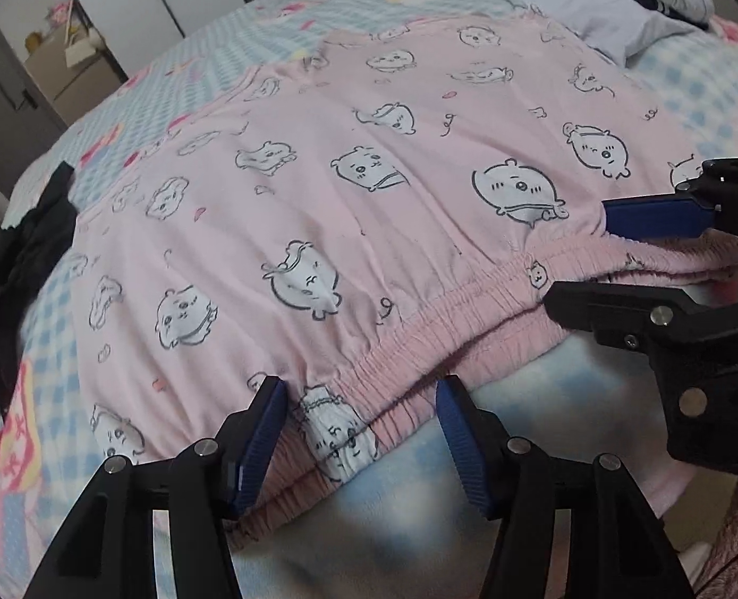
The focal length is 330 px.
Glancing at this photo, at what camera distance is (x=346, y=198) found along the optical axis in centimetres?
14.8

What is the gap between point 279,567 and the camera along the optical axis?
8.4 cm

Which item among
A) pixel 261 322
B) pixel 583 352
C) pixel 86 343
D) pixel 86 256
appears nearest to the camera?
pixel 583 352

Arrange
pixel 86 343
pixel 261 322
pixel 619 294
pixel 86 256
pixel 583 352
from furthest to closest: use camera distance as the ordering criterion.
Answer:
pixel 86 256 → pixel 86 343 → pixel 261 322 → pixel 583 352 → pixel 619 294

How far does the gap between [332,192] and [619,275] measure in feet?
0.438

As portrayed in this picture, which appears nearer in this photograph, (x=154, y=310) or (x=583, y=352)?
(x=583, y=352)

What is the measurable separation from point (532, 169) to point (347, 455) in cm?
14.1

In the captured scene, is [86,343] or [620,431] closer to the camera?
[620,431]

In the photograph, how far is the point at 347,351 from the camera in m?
0.115

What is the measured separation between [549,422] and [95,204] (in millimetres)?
425

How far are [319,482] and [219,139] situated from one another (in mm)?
243

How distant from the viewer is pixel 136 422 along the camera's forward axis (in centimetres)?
11.2

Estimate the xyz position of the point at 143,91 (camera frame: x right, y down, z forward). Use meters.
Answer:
(-0.590, -0.552, 0.574)

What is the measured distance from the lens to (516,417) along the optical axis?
0.314 feet

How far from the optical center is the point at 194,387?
0.118 metres

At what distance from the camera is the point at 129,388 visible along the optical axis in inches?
4.84

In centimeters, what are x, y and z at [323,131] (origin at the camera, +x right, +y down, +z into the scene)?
(-2.8, -10.7, 18.6)

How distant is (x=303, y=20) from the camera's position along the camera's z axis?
1.348 ft

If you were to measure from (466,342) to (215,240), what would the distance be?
133mm

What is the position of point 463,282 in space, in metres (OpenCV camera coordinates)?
(0.034, -0.006, 0.114)

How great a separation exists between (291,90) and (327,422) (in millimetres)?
264

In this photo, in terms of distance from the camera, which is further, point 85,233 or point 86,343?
point 85,233

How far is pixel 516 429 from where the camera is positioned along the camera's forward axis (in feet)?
0.308
